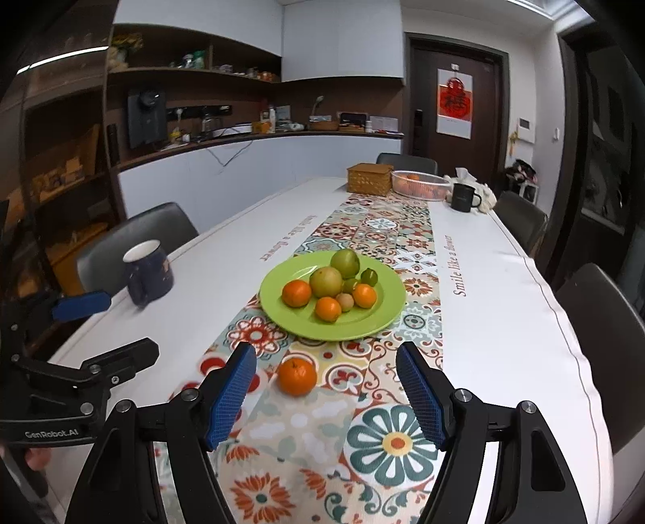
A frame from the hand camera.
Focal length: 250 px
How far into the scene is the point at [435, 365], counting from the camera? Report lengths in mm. 269 mm
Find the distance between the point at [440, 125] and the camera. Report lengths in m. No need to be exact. 1.81 m
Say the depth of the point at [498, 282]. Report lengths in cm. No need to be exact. 42 cm
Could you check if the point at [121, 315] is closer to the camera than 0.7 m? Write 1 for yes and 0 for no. 1
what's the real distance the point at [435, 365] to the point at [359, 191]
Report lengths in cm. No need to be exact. 79 cm
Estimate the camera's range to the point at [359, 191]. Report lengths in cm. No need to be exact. 92 cm
